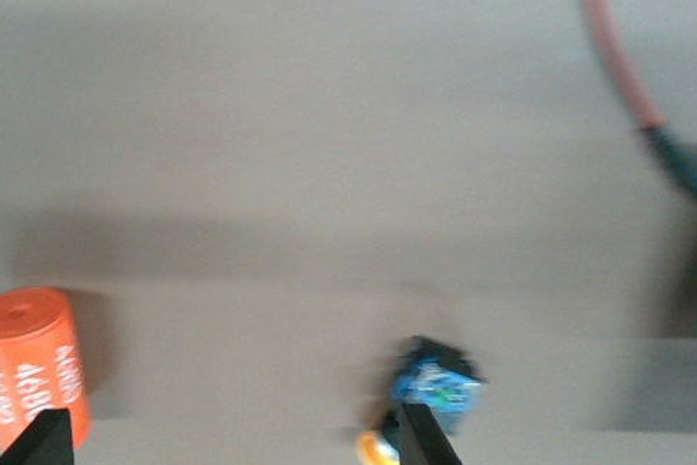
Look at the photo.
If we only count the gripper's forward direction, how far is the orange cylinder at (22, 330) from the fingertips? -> approximately 96 mm
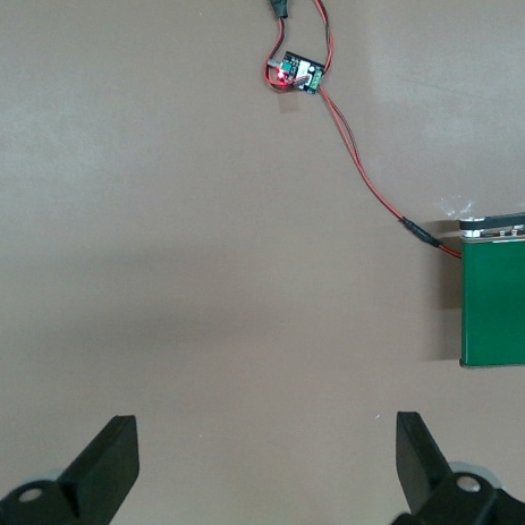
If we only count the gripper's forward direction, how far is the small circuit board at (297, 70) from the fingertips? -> approximately 374 mm
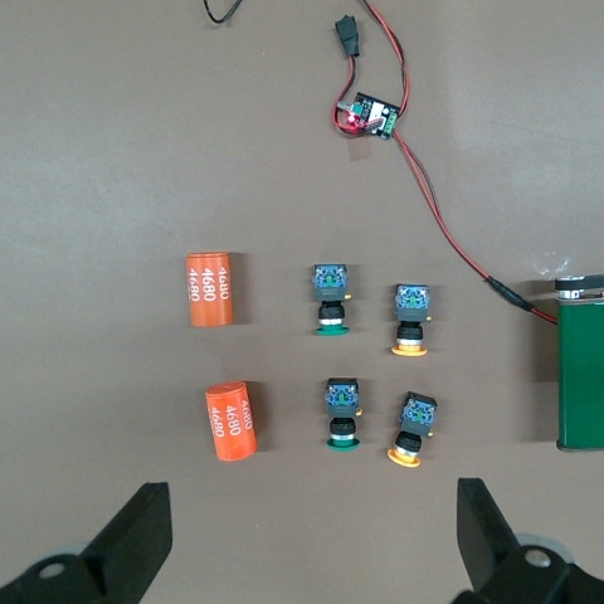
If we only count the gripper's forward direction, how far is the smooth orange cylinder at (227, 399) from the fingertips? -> approximately 370 mm
